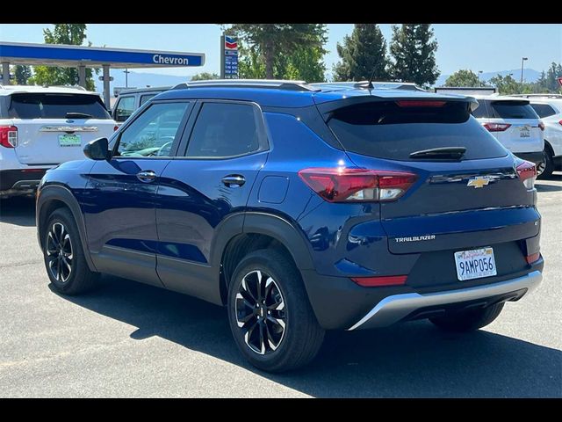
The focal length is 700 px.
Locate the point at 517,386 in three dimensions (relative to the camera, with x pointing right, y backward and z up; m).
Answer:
(1.42, -4.23, -1.05)

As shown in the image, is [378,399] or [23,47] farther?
[23,47]

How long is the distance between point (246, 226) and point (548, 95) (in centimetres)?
1690

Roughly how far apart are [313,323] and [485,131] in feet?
5.87

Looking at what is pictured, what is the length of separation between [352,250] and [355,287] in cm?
21

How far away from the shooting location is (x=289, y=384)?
167 inches

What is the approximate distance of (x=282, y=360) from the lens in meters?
4.24

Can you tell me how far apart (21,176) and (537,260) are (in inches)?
307

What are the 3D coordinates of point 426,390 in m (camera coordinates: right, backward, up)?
(0.86, -4.17, -1.06)

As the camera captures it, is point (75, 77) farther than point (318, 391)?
Yes

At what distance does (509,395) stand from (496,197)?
118cm

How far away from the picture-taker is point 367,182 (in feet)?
12.8

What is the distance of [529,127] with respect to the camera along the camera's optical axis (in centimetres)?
1452

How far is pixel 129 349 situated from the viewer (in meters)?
4.88

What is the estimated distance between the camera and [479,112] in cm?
1467

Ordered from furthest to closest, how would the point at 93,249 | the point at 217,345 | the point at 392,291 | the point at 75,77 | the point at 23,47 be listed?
the point at 75,77, the point at 23,47, the point at 93,249, the point at 217,345, the point at 392,291

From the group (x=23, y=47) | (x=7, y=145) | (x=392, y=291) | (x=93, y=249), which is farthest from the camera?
(x=23, y=47)

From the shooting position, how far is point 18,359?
15.3 feet

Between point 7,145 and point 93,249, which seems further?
point 7,145

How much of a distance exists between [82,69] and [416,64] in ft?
129

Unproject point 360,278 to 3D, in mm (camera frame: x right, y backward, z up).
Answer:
(440, -3896, -372)

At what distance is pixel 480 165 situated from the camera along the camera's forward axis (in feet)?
14.1

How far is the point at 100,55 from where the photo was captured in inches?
1143
